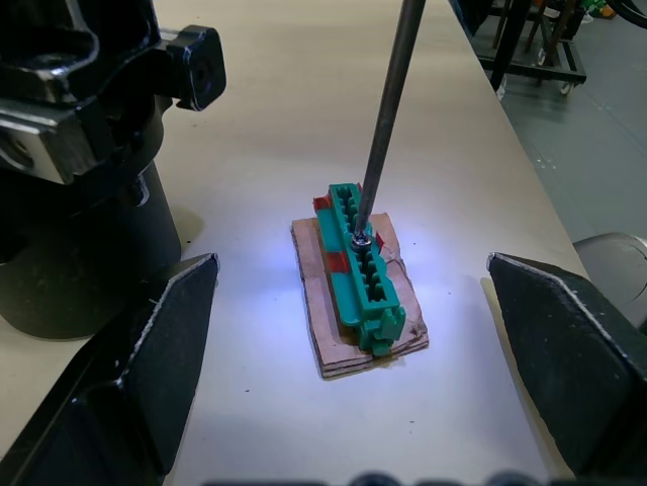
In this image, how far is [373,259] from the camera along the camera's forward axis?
0.091m

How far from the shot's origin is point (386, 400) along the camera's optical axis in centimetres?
8.6

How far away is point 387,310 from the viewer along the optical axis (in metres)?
0.081

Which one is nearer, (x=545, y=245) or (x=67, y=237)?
(x=67, y=237)

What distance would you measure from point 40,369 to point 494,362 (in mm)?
104

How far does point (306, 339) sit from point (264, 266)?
0.025m

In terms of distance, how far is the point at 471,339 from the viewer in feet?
0.318

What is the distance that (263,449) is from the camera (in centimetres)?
7.8

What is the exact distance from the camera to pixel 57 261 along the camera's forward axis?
2.99 inches

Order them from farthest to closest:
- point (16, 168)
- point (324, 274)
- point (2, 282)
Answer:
1. point (324, 274)
2. point (2, 282)
3. point (16, 168)

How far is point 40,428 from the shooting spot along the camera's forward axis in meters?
0.052

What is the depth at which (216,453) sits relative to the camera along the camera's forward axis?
7.6 cm

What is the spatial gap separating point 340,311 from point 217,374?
0.031m

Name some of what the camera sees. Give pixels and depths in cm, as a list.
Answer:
- green-topped block (361,266): 9.2 cm

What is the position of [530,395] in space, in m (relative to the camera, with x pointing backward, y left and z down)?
(-0.081, -0.042, 0.032)

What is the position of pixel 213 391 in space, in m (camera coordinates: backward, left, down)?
(-0.085, 0.024, 0.032)

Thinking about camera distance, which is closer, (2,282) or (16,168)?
(16,168)

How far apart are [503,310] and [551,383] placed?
22 millimetres
